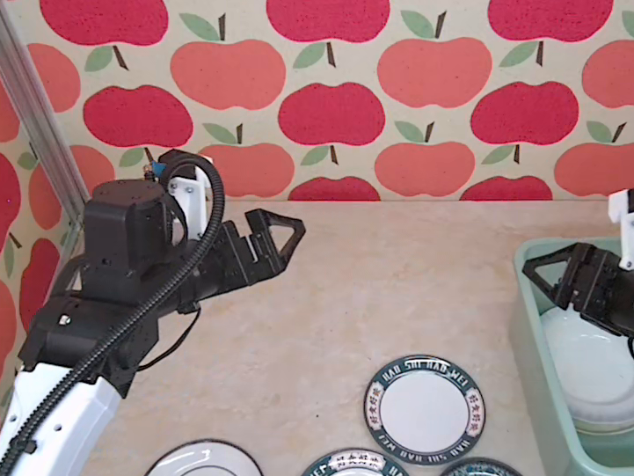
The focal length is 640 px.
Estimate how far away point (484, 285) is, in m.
1.131
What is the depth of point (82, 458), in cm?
46.4
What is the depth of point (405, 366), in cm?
99.9
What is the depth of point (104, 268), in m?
0.517
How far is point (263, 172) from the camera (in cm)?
120.7
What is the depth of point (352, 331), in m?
1.065
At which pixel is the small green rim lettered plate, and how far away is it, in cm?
(422, 408), 95.8 cm
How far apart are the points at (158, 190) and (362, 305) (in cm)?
59.7
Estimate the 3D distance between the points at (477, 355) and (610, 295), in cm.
43.8
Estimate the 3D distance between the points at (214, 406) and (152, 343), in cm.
47.2
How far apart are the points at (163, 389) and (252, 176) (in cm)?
44.3
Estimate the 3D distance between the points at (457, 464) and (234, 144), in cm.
67.0
